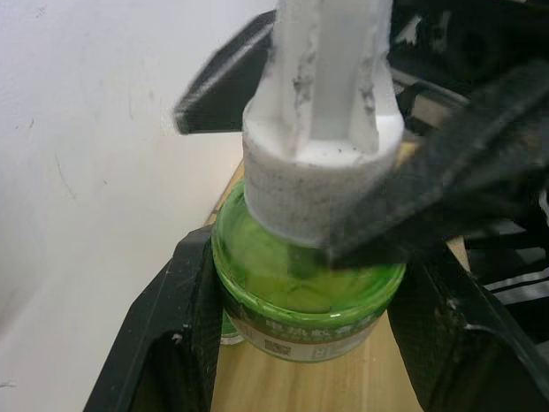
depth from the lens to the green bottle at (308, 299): 0.063 m.
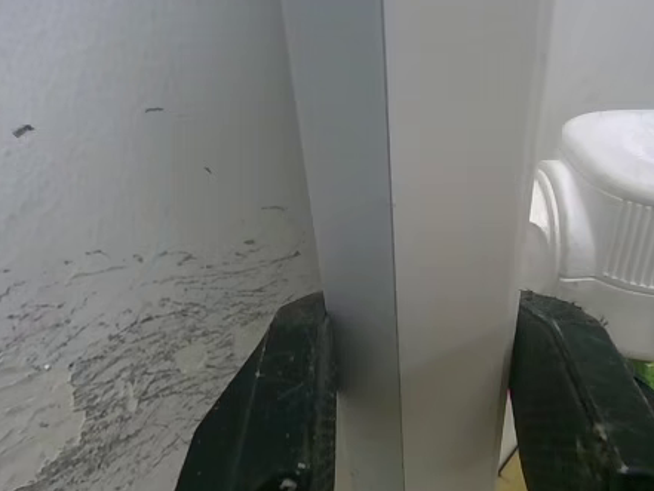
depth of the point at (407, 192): 0.071 m.
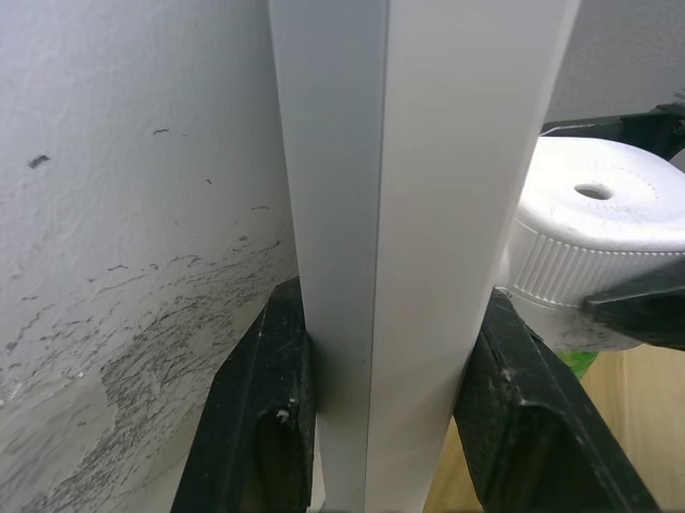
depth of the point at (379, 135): 0.049 m.
